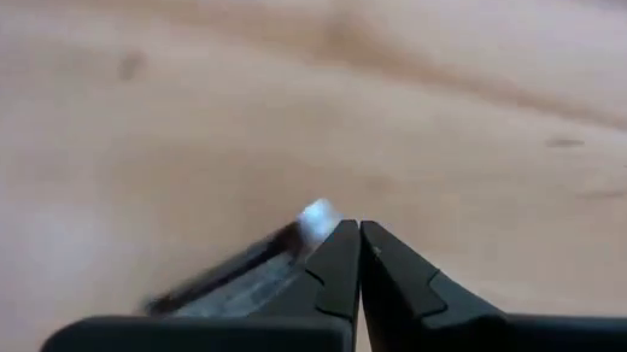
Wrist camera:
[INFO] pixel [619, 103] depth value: 7.4 in.
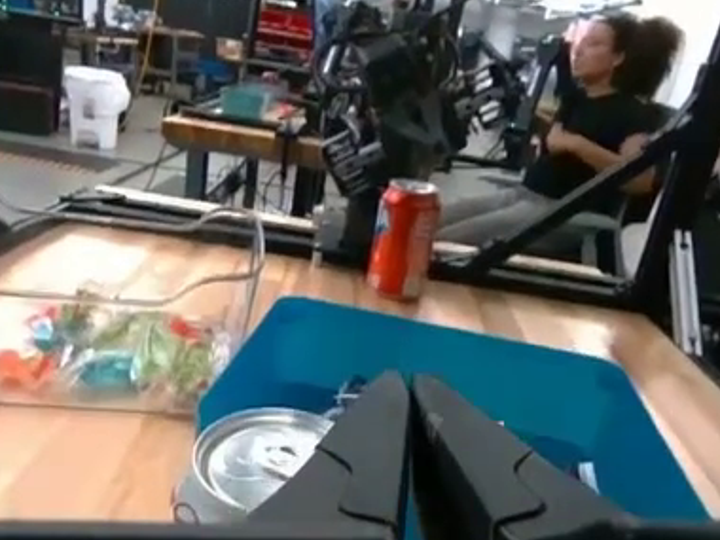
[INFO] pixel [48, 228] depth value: 28.1 in.
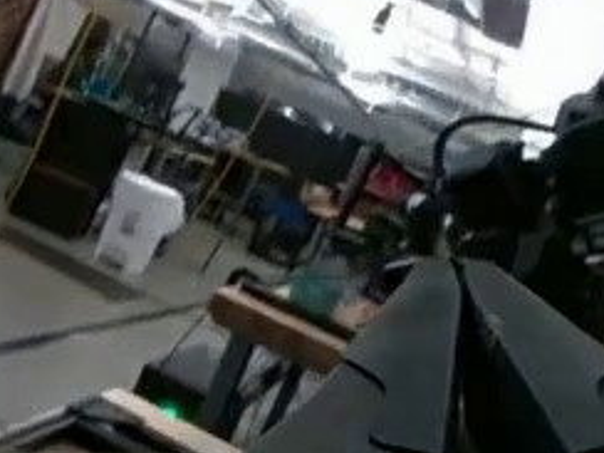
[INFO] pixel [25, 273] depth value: 178.7 in.
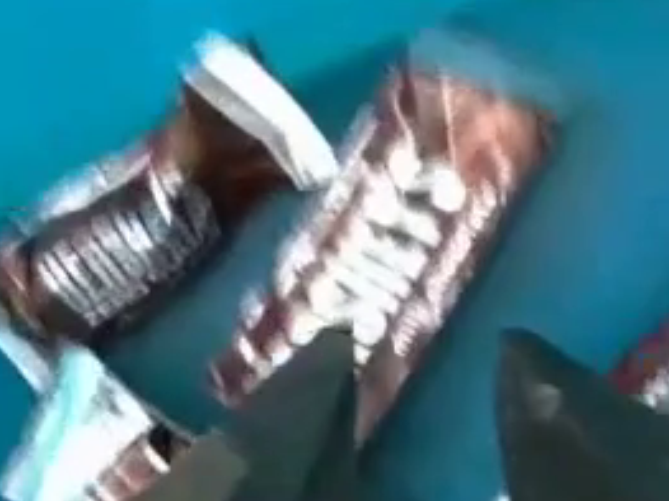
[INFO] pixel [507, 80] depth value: 5.8 in.
